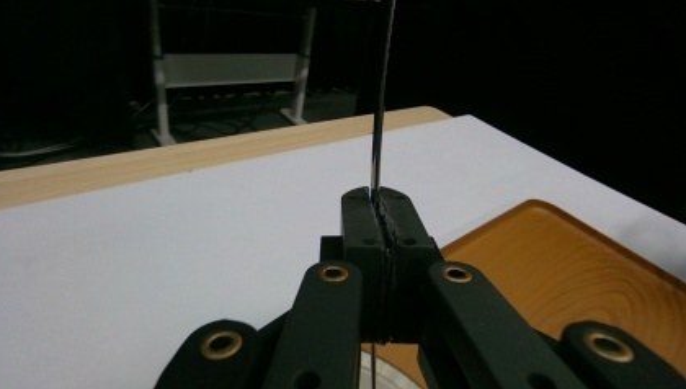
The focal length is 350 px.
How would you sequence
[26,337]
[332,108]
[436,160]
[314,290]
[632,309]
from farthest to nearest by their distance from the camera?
1. [332,108]
2. [436,160]
3. [632,309]
4. [26,337]
5. [314,290]

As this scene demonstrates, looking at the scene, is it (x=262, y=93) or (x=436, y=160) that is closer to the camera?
(x=436, y=160)

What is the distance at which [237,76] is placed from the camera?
5.510ft

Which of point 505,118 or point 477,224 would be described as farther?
point 505,118

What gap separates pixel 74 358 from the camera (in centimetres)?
21.8

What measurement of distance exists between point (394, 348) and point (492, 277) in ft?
0.481

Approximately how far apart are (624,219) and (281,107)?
1919mm

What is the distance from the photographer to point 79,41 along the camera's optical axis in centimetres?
105.7

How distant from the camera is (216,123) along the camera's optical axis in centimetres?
184.2

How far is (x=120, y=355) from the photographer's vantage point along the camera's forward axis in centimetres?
22.5

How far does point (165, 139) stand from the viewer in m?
1.508

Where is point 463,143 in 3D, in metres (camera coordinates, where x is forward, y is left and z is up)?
(0.629, -0.213, 0.091)

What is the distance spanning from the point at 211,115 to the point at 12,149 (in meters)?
0.909

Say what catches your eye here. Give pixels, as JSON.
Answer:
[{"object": "thin spoon handle", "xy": [383, 105]}]

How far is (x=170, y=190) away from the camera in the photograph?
0.362 meters

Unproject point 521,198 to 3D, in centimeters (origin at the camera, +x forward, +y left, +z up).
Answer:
(51.1, -25.8, -0.6)

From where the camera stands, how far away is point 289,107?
2199 mm
